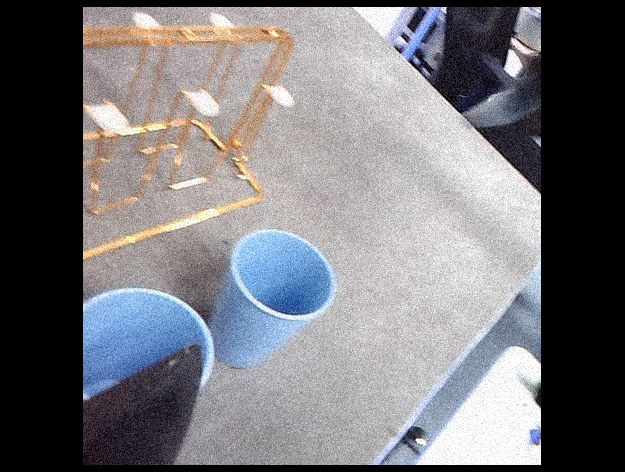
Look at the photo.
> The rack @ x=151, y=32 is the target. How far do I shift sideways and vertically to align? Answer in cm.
I'd say 17.1 centimeters left and 9.2 centimeters up.
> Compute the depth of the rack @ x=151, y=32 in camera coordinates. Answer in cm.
Maybe 39.7 centimeters.
